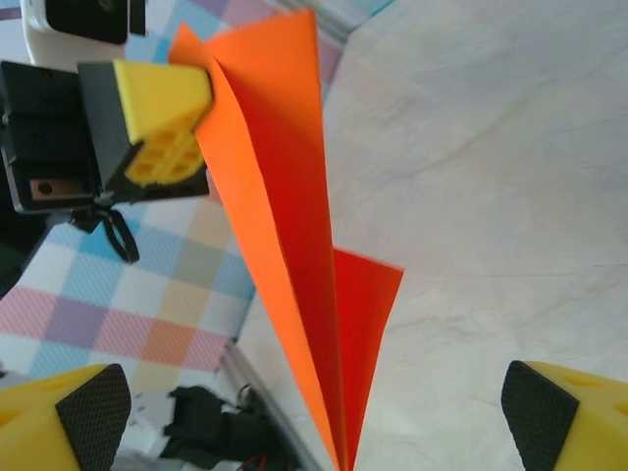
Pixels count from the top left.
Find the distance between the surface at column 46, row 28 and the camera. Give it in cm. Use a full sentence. The estimated depth of the surface at column 46, row 28 from the camera is 19.1 centimetres.
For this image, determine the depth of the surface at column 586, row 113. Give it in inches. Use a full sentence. In camera coordinates, the surface at column 586, row 113 has a depth of 11.7 inches.
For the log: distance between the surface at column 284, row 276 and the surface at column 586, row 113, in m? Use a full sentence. As the crow flies, the surface at column 284, row 276 to the surface at column 586, row 113 is 0.295 metres.
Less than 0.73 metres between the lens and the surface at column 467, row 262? Yes
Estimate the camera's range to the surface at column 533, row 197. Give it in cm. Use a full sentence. From the viewpoint of this photo, the surface at column 533, row 197 is 31.4 centimetres away.
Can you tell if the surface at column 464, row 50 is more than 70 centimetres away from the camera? No
